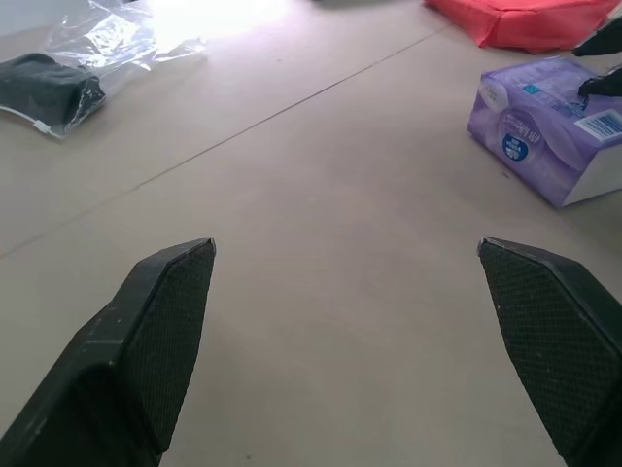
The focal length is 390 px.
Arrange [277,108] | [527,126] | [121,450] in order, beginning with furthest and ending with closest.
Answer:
[277,108], [527,126], [121,450]

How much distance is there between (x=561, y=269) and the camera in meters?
0.07

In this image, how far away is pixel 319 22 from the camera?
0.52 meters

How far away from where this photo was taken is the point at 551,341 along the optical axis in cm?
7.1

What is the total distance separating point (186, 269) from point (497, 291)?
0.07m

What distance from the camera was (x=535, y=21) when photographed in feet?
1.47

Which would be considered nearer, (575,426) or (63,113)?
(575,426)

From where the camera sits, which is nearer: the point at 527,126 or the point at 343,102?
the point at 527,126

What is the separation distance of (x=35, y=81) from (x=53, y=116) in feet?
0.13

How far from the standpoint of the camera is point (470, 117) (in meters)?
0.34

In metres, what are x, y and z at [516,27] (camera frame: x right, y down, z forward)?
(0.244, -0.247, 0.454)

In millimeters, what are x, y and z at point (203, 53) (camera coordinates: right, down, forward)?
(-130, -217, 456)

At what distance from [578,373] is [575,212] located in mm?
279

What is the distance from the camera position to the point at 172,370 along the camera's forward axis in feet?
0.23

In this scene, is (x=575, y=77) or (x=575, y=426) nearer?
(x=575, y=426)

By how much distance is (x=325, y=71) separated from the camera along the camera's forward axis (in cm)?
43.2

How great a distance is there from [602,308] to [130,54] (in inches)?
19.89

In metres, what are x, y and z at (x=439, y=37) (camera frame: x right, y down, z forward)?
(0.167, -0.258, 0.499)

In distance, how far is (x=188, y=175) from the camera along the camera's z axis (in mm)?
318

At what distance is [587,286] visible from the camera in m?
0.07

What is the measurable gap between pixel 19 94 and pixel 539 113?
0.46 metres

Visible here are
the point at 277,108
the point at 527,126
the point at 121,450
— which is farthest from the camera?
the point at 277,108

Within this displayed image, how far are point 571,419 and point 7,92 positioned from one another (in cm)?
47.9
